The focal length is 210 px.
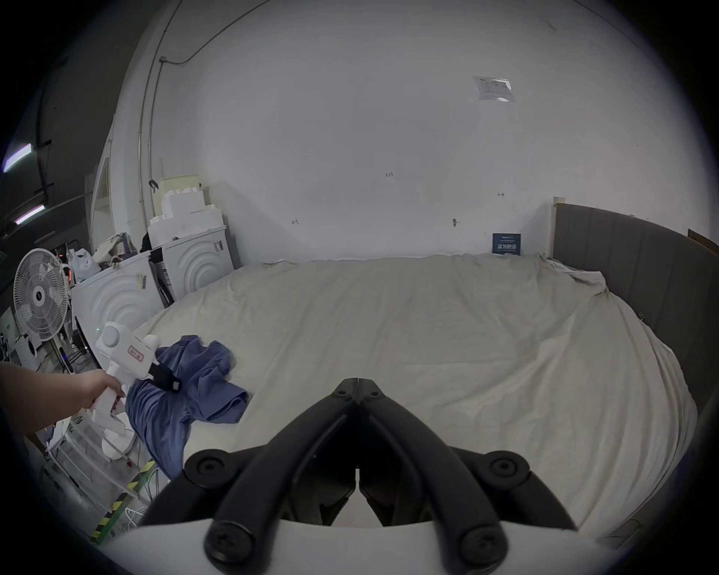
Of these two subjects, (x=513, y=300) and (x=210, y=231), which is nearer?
(x=513, y=300)

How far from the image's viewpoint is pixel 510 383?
29.4 centimetres

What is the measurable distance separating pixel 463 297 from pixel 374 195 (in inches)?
31.02

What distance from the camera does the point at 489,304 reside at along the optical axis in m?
0.535

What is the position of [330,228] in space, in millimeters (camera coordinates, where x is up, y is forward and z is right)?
(365, 1269, -180)

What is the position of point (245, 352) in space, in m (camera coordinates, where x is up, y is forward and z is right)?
(-0.167, 0.480, -0.292)

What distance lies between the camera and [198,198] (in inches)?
45.73

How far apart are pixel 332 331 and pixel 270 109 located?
150.7cm

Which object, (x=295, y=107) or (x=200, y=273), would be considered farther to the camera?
(x=200, y=273)

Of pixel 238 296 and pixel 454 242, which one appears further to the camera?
pixel 454 242

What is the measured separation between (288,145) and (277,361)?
1.302m

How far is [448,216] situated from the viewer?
3.436 ft

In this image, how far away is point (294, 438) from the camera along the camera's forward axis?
57 millimetres

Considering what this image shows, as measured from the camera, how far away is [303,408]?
324 millimetres

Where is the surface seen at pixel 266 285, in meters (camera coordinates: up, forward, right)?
(0.011, 0.928, -0.433)

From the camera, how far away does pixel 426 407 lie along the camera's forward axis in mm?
300

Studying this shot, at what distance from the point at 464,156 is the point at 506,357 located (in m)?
1.021

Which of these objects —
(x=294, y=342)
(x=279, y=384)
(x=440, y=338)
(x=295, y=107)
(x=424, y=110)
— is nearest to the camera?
(x=279, y=384)

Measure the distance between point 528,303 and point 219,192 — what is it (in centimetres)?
207.1

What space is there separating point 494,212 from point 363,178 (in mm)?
748

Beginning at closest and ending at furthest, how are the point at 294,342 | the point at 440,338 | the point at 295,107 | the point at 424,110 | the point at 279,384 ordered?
the point at 279,384 → the point at 440,338 → the point at 294,342 → the point at 424,110 → the point at 295,107

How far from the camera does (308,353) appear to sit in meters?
0.461

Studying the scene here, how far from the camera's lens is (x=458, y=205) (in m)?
1.007
